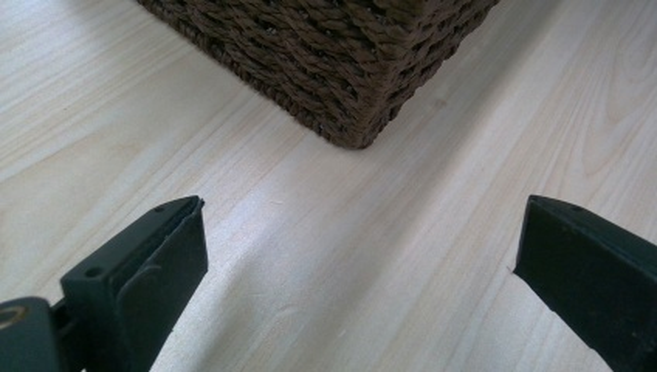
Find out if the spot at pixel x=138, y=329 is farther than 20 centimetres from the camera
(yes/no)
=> No.
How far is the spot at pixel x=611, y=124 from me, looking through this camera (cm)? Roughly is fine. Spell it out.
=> Eighteen centimetres.
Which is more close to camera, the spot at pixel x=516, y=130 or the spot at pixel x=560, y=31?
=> The spot at pixel x=516, y=130.
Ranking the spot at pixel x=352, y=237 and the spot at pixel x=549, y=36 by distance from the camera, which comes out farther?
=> The spot at pixel x=549, y=36.
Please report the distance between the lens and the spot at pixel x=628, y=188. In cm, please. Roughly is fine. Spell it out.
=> Seventeen centimetres.
